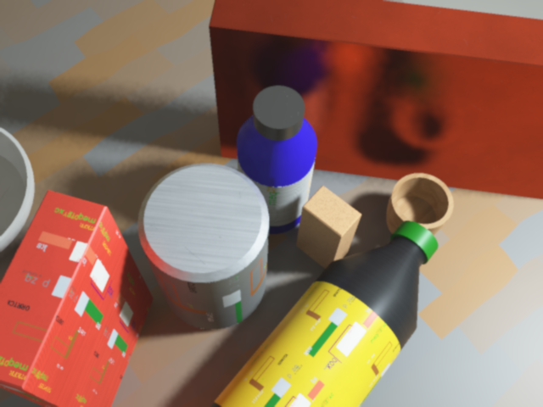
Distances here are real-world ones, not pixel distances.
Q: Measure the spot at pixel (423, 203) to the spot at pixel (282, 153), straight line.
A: 0.147 metres
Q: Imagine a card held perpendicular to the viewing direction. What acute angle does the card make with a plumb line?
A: 64 deg
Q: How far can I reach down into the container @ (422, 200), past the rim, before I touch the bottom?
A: 0.027 metres
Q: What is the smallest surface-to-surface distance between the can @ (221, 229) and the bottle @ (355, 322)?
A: 0.024 metres
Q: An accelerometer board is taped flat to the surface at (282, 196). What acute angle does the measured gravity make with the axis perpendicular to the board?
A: 90 deg
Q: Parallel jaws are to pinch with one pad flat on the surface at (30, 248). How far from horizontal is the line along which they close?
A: 90 deg
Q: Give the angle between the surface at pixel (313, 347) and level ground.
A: 11 deg
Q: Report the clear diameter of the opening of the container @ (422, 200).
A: 0.037 metres
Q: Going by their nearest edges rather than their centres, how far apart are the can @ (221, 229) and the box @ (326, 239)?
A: 0.028 metres
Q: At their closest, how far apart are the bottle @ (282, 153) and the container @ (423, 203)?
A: 0.058 metres
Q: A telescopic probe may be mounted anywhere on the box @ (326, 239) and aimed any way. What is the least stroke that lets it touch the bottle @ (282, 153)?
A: 0.010 metres
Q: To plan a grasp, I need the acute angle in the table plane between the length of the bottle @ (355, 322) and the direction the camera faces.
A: 37 deg
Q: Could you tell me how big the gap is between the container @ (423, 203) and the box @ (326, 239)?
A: 0.034 metres
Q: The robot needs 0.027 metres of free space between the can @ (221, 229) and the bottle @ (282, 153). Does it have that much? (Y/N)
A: N
